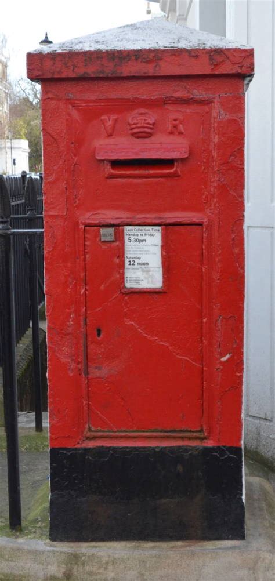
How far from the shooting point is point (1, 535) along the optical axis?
300cm

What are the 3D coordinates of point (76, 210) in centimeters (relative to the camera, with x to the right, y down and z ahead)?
(-23, -30, 274)

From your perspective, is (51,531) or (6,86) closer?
(51,531)

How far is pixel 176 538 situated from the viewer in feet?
9.50

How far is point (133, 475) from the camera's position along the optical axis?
2.87 metres

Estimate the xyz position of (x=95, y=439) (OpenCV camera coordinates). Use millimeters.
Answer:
(-164, 584, 2881)

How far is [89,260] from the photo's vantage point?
278cm

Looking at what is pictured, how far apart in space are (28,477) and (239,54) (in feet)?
7.67

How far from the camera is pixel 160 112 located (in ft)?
8.75

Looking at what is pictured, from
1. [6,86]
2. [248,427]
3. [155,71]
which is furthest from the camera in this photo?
[6,86]

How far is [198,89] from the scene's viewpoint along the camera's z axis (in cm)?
265

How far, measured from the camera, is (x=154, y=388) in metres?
2.84

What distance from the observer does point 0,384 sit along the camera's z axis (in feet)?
16.2

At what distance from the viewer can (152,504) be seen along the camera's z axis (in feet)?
9.46

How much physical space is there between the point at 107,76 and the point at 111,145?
25cm

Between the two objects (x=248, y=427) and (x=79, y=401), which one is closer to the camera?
(x=79, y=401)

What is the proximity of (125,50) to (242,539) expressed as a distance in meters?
1.91

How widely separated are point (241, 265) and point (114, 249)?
18.9 inches

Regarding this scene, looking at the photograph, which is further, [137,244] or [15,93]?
[15,93]

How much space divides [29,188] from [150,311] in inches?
67.6

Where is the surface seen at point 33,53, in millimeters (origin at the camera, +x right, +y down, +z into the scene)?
(-369, -846, 2625)

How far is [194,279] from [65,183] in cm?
60

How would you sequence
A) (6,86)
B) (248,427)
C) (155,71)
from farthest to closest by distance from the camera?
(6,86) → (248,427) → (155,71)
